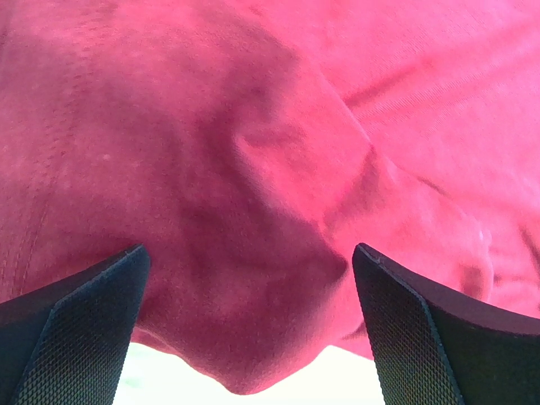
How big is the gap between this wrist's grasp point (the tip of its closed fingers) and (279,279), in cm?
2.1

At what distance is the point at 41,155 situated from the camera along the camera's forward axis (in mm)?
127

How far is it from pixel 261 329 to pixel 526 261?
16.4 centimetres

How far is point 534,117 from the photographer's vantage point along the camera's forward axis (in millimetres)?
195

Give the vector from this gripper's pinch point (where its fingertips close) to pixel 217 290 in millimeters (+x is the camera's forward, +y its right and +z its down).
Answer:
(8, -14, 17)

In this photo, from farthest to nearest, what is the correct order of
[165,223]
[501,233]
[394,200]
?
[501,233], [394,200], [165,223]

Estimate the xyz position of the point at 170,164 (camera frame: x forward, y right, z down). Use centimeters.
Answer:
(14.4, -3.9, -1.5)

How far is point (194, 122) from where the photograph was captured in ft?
0.47

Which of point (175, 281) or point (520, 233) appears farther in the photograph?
point (520, 233)

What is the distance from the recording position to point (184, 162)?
145mm

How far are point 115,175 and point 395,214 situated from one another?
123mm

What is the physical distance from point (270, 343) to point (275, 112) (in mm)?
97

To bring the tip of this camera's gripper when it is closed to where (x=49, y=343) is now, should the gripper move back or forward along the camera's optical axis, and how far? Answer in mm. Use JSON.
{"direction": "back", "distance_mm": 67}

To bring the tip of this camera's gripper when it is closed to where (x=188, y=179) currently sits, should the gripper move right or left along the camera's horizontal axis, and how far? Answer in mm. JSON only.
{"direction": "left", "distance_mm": 24}

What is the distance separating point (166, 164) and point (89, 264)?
49 millimetres

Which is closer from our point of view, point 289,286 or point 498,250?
point 289,286

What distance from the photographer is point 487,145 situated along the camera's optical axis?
0.19 meters

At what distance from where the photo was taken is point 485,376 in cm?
6.2

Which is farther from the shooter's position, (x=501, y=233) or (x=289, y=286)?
(x=501, y=233)

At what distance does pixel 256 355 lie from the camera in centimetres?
15.5

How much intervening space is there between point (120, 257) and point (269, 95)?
8.3 cm

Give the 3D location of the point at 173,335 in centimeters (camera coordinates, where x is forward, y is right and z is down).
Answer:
(15.2, -4.1, 5.6)

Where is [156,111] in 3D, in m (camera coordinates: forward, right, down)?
(0.137, -0.043, -0.034)

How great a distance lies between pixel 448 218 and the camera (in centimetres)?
18.6

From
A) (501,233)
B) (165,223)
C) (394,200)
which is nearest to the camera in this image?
(165,223)

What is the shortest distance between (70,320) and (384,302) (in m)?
0.09

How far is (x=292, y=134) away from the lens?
0.498 ft
